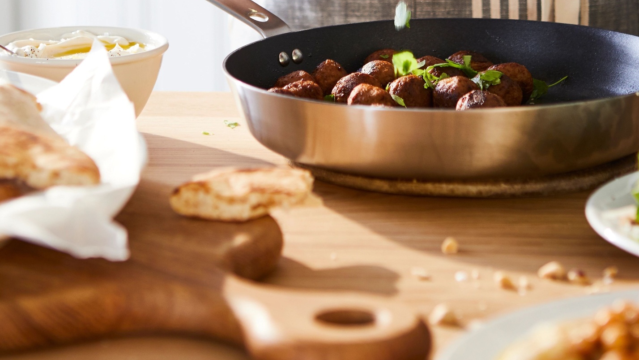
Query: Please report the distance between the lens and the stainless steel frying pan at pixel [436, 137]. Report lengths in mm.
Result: 630mm
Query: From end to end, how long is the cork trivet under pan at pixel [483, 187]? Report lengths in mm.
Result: 208mm
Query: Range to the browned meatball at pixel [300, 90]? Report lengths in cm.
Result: 74.8cm
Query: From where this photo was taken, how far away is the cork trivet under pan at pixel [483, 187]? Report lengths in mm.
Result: 670mm
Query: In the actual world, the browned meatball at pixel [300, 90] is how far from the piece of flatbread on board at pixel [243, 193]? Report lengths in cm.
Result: 16.8cm
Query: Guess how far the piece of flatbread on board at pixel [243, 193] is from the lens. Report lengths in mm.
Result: 591mm
